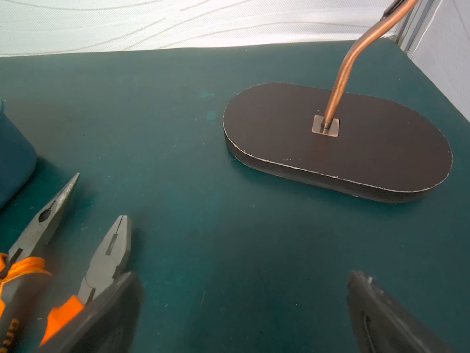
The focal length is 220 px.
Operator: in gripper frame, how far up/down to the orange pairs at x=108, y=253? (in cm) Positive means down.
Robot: 4.2
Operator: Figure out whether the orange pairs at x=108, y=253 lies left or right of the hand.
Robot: left
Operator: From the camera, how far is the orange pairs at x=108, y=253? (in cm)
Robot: 16.4
